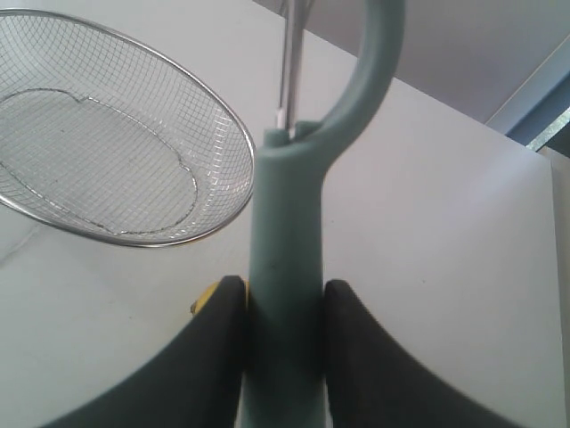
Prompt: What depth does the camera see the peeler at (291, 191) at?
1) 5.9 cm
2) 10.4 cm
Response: 2) 10.4 cm

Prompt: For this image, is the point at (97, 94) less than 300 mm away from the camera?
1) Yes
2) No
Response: 2) No

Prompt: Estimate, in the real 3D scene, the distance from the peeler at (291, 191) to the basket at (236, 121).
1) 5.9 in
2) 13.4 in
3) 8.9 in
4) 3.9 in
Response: 2) 13.4 in

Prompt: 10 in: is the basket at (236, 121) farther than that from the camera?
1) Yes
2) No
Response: 1) Yes

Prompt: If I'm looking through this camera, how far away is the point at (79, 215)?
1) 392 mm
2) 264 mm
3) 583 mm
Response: 1) 392 mm

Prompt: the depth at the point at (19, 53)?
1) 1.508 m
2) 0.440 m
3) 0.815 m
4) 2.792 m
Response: 2) 0.440 m

